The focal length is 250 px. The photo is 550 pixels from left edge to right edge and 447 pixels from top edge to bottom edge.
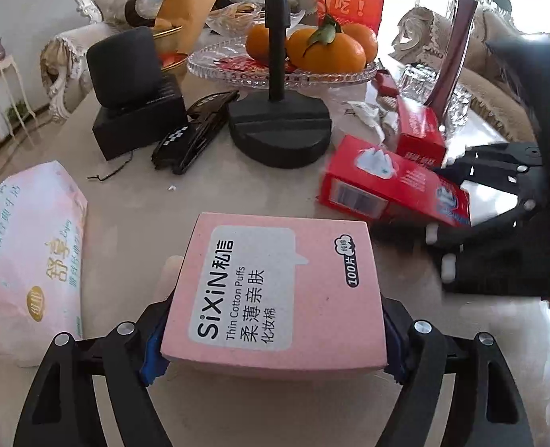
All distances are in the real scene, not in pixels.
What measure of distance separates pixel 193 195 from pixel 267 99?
130 mm

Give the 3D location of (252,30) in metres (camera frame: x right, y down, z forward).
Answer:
(-0.035, -0.303, 0.298)

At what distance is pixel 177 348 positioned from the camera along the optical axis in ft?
0.21

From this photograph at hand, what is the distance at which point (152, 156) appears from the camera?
0.643 ft

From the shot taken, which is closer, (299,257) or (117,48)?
(299,257)

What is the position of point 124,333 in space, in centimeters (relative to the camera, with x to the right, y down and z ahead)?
(-5.0, 3.7, 6.4)

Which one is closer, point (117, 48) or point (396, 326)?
point (396, 326)

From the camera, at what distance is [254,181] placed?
18.5 centimetres

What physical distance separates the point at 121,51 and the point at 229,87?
157 mm

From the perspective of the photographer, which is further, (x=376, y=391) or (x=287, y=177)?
(x=287, y=177)

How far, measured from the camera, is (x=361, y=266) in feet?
0.26

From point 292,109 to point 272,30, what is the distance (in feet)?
0.26

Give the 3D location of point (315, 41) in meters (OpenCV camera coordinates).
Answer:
(0.047, -0.207, 0.220)

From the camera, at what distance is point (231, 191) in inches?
7.06

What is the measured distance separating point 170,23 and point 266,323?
1.467ft

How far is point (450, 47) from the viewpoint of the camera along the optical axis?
173mm

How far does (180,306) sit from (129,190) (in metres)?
0.15

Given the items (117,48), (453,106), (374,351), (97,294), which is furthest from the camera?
(453,106)

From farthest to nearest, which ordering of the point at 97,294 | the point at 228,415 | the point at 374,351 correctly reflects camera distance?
the point at 97,294, the point at 228,415, the point at 374,351

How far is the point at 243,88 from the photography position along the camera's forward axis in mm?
281

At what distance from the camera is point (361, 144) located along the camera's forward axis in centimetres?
16.1

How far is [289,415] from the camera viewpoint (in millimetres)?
92

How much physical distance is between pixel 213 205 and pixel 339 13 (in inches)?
16.41
